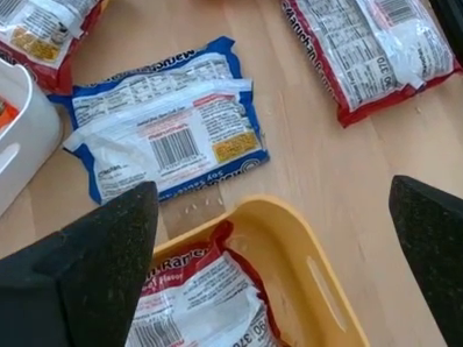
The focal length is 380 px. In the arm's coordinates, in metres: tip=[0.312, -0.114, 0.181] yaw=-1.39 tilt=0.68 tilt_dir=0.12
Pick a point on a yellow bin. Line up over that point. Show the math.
Yellow bin: pixel (275, 240)
Where the gripper would land: (238, 237)
Gap right in the picture: about 0.026 m
Gap up in the picture: about -0.002 m
Picture right, in the arm's axes = (cos(yaw), sin(yaw)) = (cos(-1.39), sin(-1.39)) = (0.180, -0.984)
Picture up, in the arm's axes = (-sin(yaw), cos(yaw)) = (0.984, 0.180)
Move = gap right * picture right + gap up * picture up = 0.026 * (0.180, -0.984) + (-0.002) * (0.984, 0.180) = (0.003, -0.026) m
New position = tip + move = (0.312, -0.114) + (0.003, -0.026) = (0.315, -0.140) m
Length of the move = sqrt(0.003^2 + (-0.026)^2) = 0.026 m
Lined up before the move (within 0.02 m)? 0.026 >= 0.02, so no
